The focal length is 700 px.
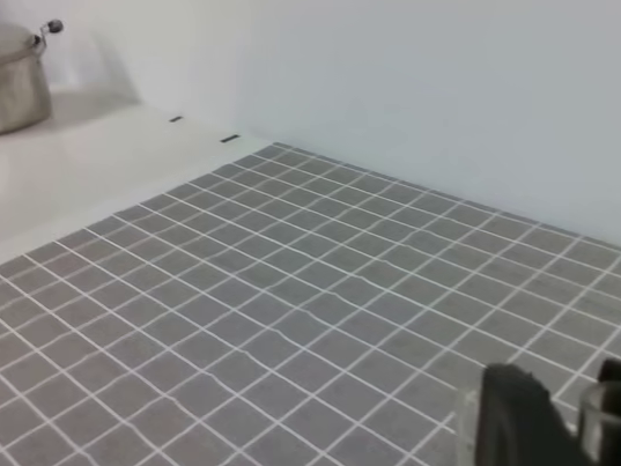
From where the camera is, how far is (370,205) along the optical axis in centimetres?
84.6

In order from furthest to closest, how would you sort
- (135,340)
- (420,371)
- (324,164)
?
1. (324,164)
2. (135,340)
3. (420,371)

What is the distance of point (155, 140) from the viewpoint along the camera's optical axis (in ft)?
3.629

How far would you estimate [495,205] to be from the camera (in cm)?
82.2

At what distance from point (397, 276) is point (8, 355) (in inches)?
14.55

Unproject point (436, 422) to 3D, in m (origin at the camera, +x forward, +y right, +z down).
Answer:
(0.520, 0.094, 0.141)

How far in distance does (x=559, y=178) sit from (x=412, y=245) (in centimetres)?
16.9

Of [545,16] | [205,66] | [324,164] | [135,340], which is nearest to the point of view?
[135,340]

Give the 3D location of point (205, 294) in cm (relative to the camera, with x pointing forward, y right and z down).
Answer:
(69.3, -10.4, 6.1)

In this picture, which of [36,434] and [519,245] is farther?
[519,245]

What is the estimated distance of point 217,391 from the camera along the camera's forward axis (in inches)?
22.16

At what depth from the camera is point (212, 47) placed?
107.6 centimetres

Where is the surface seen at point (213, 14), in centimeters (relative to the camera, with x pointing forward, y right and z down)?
(104.3, -14.2, -31.7)

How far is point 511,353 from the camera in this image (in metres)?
0.587

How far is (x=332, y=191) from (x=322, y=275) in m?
0.199

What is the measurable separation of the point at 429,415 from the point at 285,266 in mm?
256

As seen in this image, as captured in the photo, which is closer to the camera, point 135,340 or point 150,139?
point 135,340

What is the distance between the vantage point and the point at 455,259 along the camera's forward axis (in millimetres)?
725

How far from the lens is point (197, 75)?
1.129 m

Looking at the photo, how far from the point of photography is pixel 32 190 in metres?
0.959

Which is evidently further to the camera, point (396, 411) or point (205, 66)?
point (205, 66)

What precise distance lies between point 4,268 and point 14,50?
0.550m

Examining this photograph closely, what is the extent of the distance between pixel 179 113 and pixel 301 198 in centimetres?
42.2
